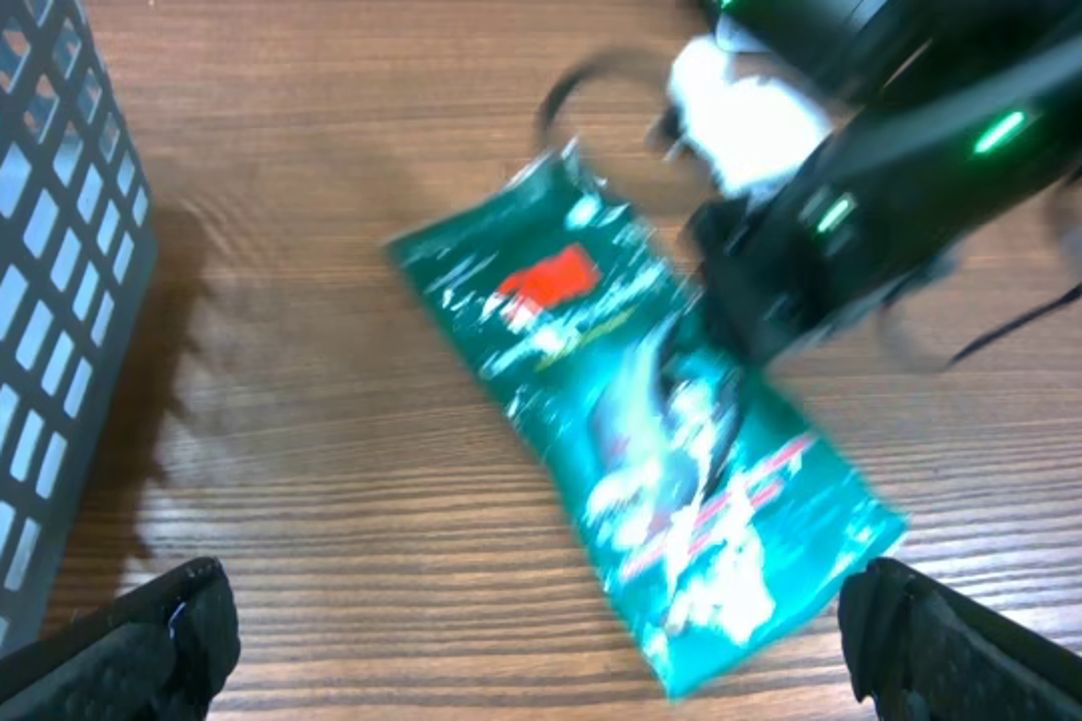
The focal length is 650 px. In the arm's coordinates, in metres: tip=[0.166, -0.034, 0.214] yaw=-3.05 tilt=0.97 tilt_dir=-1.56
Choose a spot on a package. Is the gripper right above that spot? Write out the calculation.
Package: at (728, 517)
Where the gripper would land: (485, 682)
Error right in the picture: about 0.108 m
Error up in the picture: about 0.068 m
Picture right, in the arm's axes = (cos(yaw), sin(yaw)) = (cos(-3.05), sin(-3.05)) = (-0.996, -0.091)
Picture up, in the arm's axes = (-sin(yaw), cos(yaw)) = (0.091, -0.996)
Move = error right * picture right + error up * picture up = 0.108 * (-0.996, -0.091) + 0.068 * (0.091, -0.996) = (-0.101, -0.078) m
Target = tip + move = (0.166, -0.034) + (-0.101, -0.078) = (0.065, -0.112) m
Distance to move = sqrt((-0.101)^2 + (-0.078)^2) = 0.128 m
Lined up (within 0.02 m)? 0.128 >= 0.02, so no
